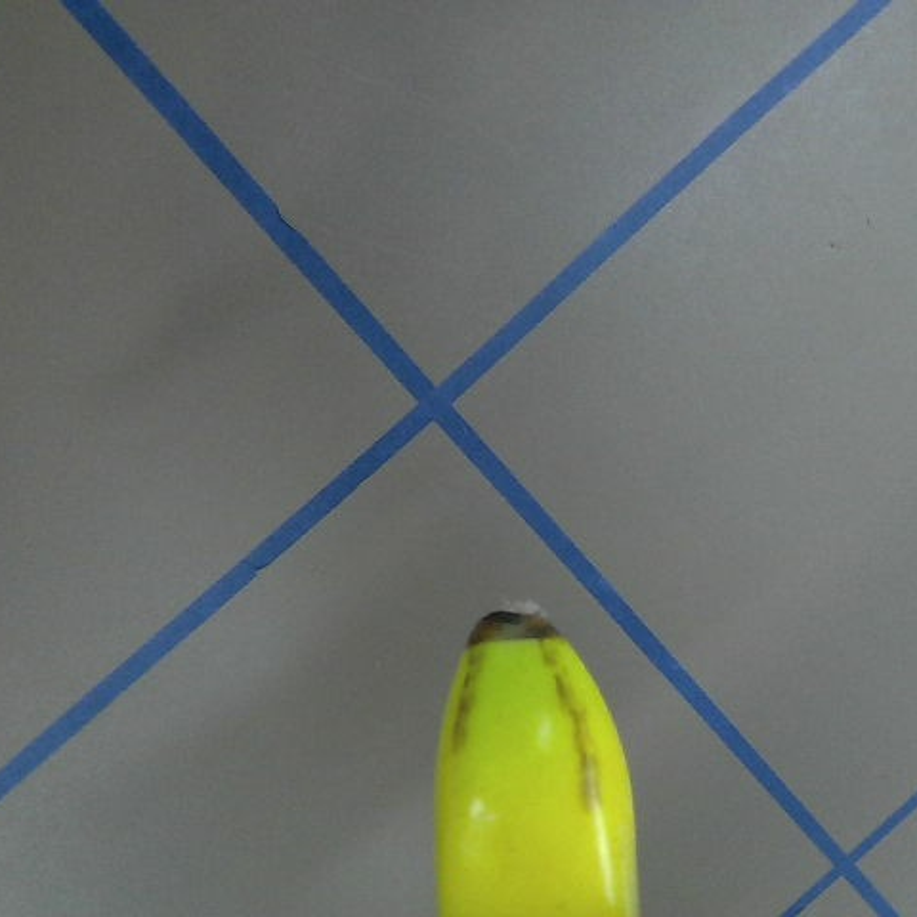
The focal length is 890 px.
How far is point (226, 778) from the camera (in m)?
0.405
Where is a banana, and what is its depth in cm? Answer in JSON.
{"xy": [535, 812], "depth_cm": 16.5}
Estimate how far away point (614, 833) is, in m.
0.168
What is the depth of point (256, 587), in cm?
38.3
